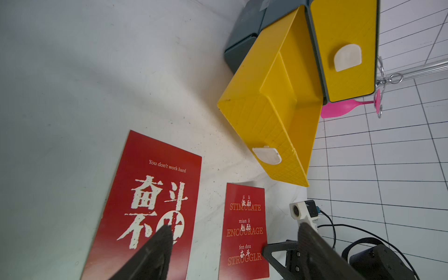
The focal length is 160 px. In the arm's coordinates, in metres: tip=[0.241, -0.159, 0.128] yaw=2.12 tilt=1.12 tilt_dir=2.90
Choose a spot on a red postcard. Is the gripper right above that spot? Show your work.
Red postcard: at (153, 195)
Spot straight below the gripper: (140, 208)
Gap right in the image ≈ 0.013 m
Gap up in the image ≈ 0.011 m
Image right, in the arm's axes = (cos(yaw), sin(yaw)) = (cos(2.12), sin(2.12)) = (-0.522, 0.853)
Image up, in the arm's axes = (-sin(yaw), cos(yaw)) = (-0.853, -0.522)
Move = gap right × image right + gap up × image up = 0.013 × (-0.522, 0.853) + 0.011 × (-0.853, -0.522) = (-0.016, 0.005) m
Goal = tip + move = (0.241, -0.159) + (-0.016, 0.005) = (0.225, -0.154) m
Distance to move = √((-0.016)² + 0.005²) = 0.017 m
Lined up (within 0.02 m)? 0.017 < 0.02, so yes
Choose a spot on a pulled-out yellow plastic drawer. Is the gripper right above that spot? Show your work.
Pulled-out yellow plastic drawer: at (269, 103)
Spot straight below the gripper: (140, 208)
Gap right in the image ≈ 0.050 m
Gap up in the image ≈ 0.093 m
Image right, in the arm's axes = (cos(yaw), sin(yaw)) = (cos(2.12), sin(2.12)) = (-0.522, 0.853)
Image up, in the arm's axes = (-sin(yaw), cos(yaw)) = (-0.853, -0.522)
Move = gap right × image right + gap up × image up = 0.050 × (-0.522, 0.853) + 0.093 × (-0.853, -0.522) = (-0.105, -0.006) m
Goal = tip + move = (0.241, -0.159) + (-0.105, -0.006) = (0.136, -0.165) m
Distance to move = √((-0.105)² + (-0.006)²) = 0.105 m
Lined up (within 0.02 m)? 0.105 ≥ 0.02, so no
